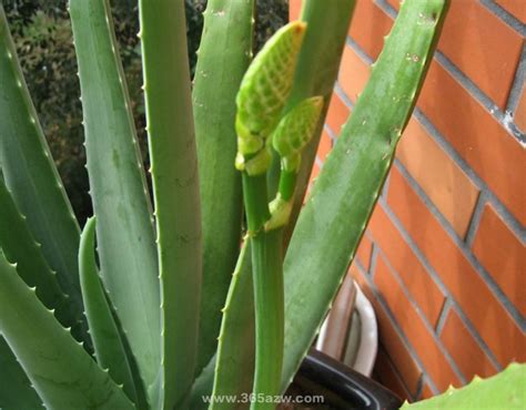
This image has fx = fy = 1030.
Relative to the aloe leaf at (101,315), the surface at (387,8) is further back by 20.0 centimetres.
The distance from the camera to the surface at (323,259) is 101.8 centimetres.
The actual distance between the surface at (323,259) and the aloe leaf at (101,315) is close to 22.9 centimetres.
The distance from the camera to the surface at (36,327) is 91.1 centimetres.
